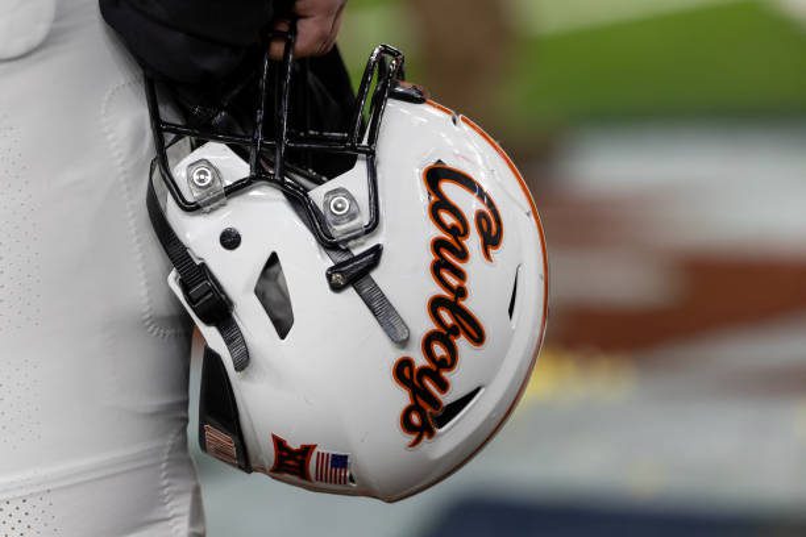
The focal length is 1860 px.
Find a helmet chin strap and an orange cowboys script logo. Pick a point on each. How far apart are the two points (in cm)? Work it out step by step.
Helmet chin strap: at (196, 282), depth ≈ 121.8 cm
Orange cowboys script logo: at (445, 299), depth ≈ 123.2 cm
Difference across the image ≈ 16.4 cm
Depth difference = 123.2 − 121.8 = 1.4 cm
Distance = √(difference across the image² + depth difference²) = √(16.4² + 1.4²) = 16.5 cm
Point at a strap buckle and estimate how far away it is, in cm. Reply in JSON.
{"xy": [207, 299], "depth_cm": 121.3}
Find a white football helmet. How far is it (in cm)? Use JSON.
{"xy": [356, 288], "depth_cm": 121.7}
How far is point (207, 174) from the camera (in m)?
1.22
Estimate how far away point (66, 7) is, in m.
1.21
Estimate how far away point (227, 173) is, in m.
1.23
